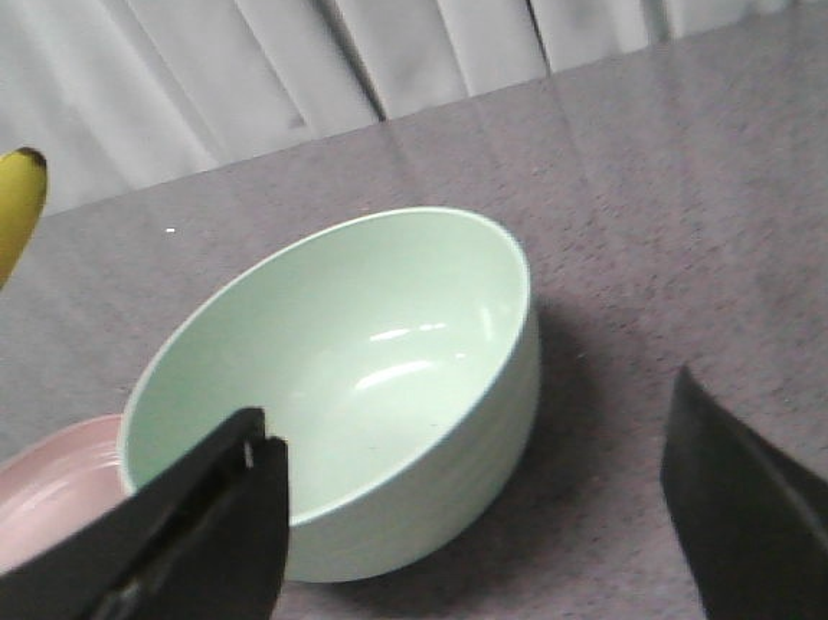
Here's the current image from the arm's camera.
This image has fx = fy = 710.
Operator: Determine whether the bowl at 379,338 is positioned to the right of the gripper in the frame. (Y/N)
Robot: N
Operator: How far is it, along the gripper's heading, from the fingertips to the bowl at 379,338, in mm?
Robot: 272
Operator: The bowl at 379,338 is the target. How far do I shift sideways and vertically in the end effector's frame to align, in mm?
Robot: 50 left and 118 down
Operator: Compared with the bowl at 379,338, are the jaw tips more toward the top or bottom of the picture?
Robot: bottom
